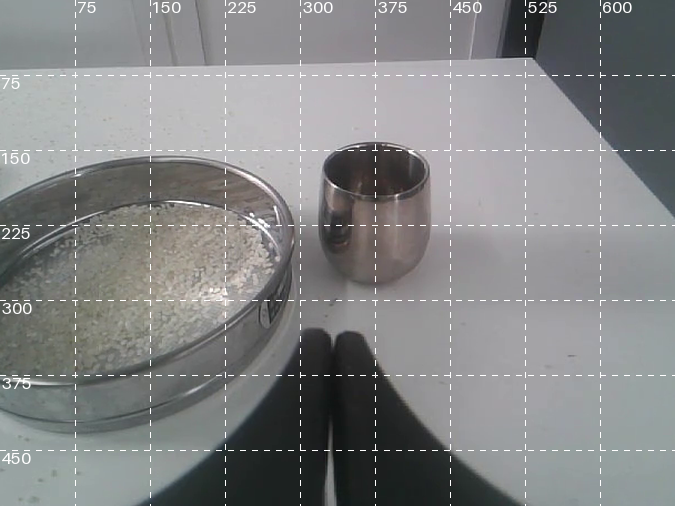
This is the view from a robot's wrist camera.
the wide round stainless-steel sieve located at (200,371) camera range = 28.2 centimeters
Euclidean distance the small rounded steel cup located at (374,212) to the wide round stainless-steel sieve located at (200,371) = 13.0 centimeters
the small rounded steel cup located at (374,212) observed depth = 32.2 centimeters
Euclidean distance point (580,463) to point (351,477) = 23.8 centimeters
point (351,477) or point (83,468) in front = point (351,477)
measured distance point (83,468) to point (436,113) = 45.3 centimeters
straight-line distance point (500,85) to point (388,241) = 37.5 centimeters
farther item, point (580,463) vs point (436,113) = point (436,113)
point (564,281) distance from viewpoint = 36.6 centimeters
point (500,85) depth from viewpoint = 62.3 centimeters
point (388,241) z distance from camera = 33.6 centimeters
